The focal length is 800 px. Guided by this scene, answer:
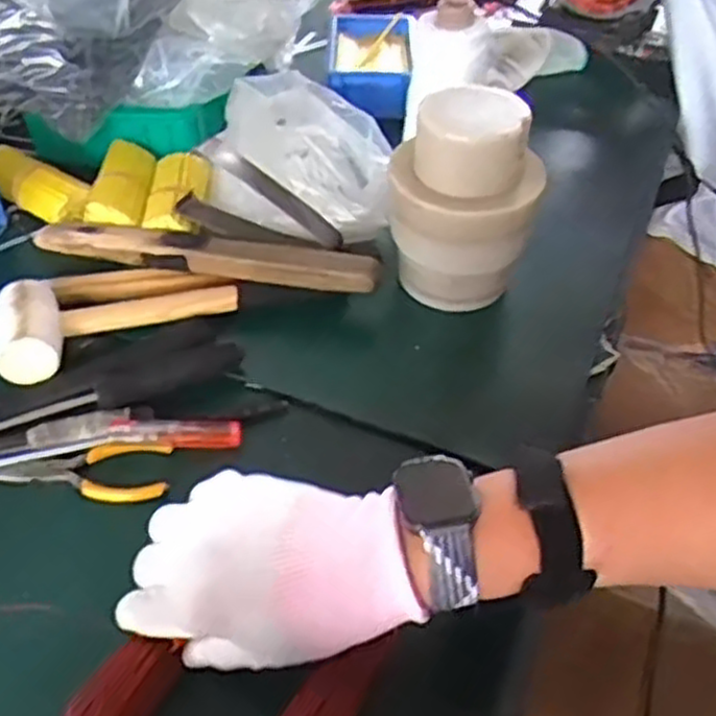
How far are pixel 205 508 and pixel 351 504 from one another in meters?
0.074

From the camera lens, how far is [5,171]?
720 mm

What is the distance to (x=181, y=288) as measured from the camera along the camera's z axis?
62.2 cm

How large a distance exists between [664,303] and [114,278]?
2.284 feet

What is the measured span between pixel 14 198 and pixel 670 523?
596mm

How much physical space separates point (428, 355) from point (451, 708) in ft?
0.856

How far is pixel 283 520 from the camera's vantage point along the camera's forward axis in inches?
15.42

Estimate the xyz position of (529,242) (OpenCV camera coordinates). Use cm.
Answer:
(16.1, -10.8, 75.3)

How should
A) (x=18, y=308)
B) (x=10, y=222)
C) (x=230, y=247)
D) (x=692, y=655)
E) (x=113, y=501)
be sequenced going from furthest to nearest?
(x=692, y=655) > (x=10, y=222) > (x=230, y=247) > (x=18, y=308) > (x=113, y=501)

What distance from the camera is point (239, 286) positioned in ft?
2.014

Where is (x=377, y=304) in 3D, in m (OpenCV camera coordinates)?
(0.015, -0.043, 0.642)

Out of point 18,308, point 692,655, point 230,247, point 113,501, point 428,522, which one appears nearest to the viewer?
point 428,522

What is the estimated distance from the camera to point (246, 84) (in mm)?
709

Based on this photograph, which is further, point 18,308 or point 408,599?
point 18,308

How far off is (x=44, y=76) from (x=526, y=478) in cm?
54.6

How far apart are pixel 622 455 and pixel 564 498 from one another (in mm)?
44

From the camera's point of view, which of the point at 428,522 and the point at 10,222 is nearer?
the point at 428,522

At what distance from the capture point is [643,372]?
1.045m

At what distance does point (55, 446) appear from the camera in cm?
53.0

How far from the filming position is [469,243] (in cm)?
55.9

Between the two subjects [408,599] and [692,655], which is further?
[692,655]

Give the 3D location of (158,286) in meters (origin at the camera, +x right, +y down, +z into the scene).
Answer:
(-0.155, -0.056, 0.622)

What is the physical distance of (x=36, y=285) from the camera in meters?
0.593
